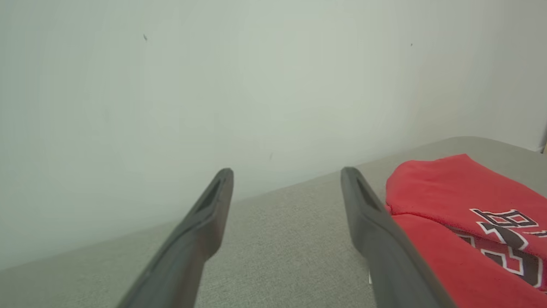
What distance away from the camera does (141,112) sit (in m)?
0.444

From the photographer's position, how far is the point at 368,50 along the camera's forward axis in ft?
1.910

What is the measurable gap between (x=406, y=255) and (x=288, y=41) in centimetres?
50.5

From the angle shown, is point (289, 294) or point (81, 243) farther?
point (81, 243)

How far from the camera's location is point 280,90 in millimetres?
530

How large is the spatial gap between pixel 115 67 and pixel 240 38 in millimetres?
209

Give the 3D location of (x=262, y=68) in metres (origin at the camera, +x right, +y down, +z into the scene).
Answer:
(-0.021, -0.162, 0.503)

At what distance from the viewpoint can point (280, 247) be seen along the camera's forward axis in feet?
0.940

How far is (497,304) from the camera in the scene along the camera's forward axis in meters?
0.174

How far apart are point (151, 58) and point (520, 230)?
528 millimetres

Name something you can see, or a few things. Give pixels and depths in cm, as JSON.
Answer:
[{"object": "garment", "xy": [479, 200], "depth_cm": 26.8}]

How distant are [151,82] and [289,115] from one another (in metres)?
0.264

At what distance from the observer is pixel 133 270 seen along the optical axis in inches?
10.94

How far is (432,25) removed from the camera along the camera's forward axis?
2.065ft

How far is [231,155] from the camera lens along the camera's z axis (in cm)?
52.8

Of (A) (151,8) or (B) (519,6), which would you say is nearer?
(A) (151,8)

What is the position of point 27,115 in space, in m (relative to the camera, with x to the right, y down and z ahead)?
(-0.363, -0.057, 0.385)

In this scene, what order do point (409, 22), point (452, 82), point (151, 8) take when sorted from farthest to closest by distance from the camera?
point (452, 82), point (409, 22), point (151, 8)
